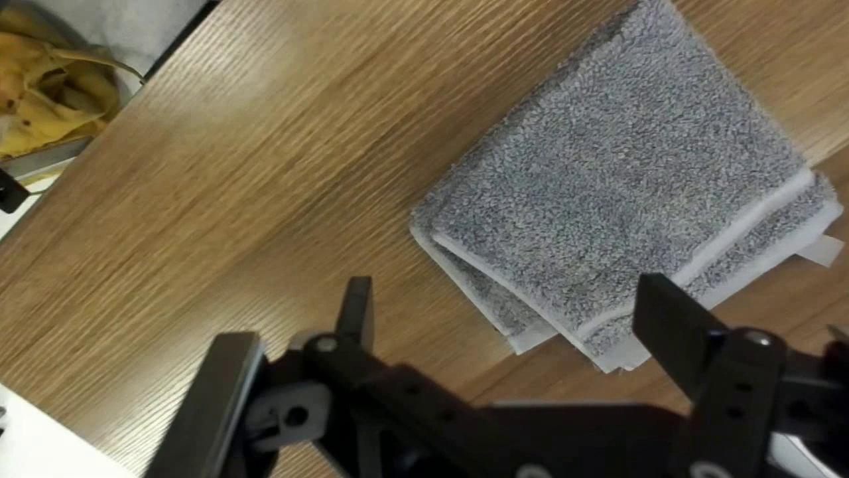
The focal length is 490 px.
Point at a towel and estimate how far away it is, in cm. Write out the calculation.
Location: (632, 171)
Edge pixels: (488, 317), (745, 91)
Span in pixels = sqrt((745 - 488)^2 + (317 - 91)^2) = 342 px
Real span: about 20.3 cm
Distance = focal length * real span / span in pixels = 490 * 20.3 / 342 = 29.1 cm
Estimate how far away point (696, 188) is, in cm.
28.2
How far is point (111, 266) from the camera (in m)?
0.327
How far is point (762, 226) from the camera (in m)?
0.285
